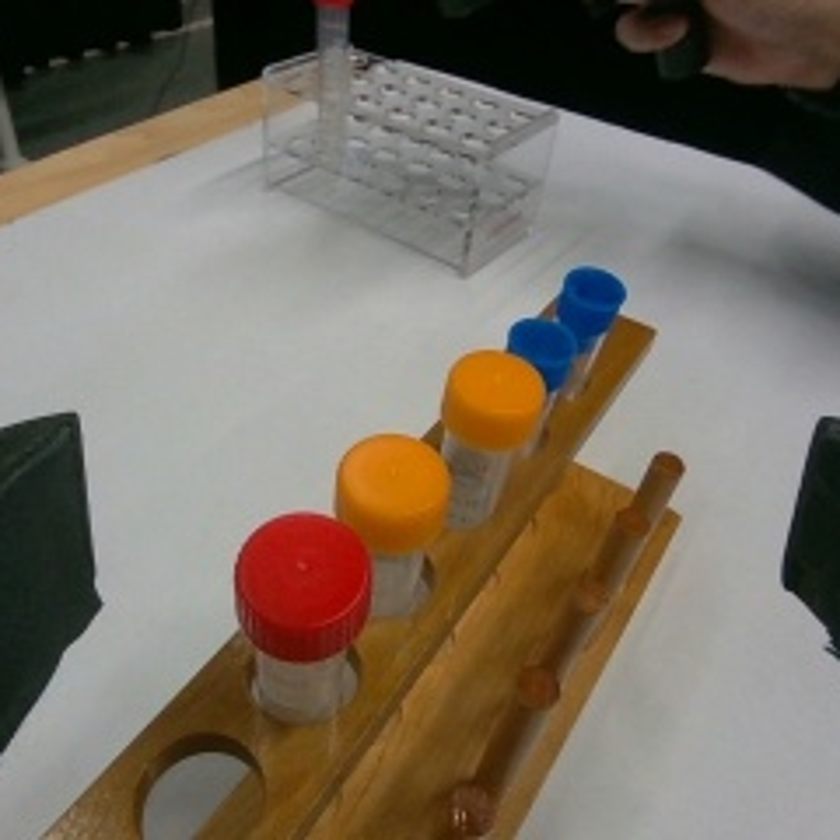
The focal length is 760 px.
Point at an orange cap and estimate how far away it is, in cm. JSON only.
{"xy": [390, 470], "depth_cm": 13.9}
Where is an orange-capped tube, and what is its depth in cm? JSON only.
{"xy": [495, 383], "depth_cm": 16.0}
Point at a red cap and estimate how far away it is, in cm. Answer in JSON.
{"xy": [302, 568], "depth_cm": 11.3}
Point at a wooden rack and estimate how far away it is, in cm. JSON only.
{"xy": [435, 736], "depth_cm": 21.7}
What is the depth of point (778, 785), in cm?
22.7
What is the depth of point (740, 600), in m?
0.276
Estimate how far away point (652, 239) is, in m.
0.470
